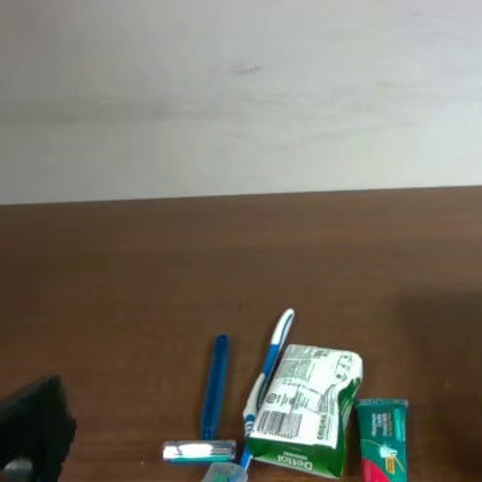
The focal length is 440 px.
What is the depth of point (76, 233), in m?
0.54
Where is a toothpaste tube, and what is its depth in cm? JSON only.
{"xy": [382, 413], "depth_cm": 28.3}
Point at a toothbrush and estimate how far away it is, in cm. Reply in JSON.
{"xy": [287, 319], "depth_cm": 37.4}
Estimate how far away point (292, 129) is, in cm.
58.5
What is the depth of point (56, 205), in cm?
62.4
